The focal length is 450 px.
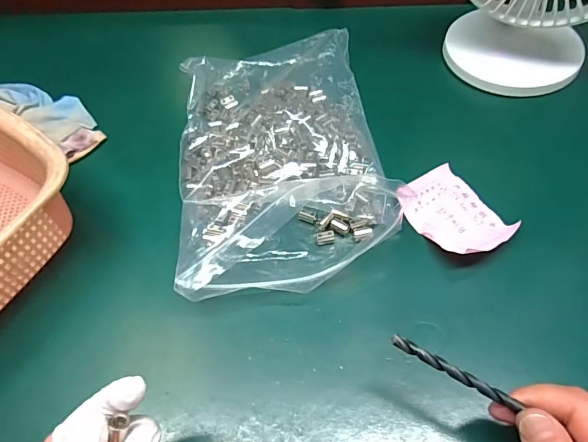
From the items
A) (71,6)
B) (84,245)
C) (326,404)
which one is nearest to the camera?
(326,404)

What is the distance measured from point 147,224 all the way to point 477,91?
1.178 feet

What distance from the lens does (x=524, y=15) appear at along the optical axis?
0.405m

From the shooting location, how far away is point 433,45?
489mm

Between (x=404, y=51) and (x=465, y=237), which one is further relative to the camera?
(x=404, y=51)

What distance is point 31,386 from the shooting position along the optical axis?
0.313m

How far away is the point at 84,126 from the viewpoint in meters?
0.455

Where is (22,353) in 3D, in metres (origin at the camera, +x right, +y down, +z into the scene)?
(-0.197, 0.096, 0.323)

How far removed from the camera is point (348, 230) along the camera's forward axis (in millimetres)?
365

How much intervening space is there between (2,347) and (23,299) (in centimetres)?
3.7

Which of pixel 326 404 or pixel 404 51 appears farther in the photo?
pixel 404 51

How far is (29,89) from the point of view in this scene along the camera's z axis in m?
0.481

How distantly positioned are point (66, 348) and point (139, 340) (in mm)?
53

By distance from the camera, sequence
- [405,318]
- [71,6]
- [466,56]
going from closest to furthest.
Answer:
1. [405,318]
2. [466,56]
3. [71,6]

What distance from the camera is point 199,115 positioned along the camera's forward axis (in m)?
0.446

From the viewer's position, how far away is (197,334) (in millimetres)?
326

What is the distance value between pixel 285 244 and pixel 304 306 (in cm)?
5.6

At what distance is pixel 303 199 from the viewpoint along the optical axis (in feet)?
1.247

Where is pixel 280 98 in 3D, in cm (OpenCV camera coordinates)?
(-1.4, -12.6, 45.8)

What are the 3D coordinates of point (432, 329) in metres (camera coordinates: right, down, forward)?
(0.099, 0.078, 0.320)

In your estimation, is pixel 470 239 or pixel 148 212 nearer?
pixel 470 239

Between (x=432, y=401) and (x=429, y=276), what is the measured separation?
0.093m

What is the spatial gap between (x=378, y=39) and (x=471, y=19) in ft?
0.334
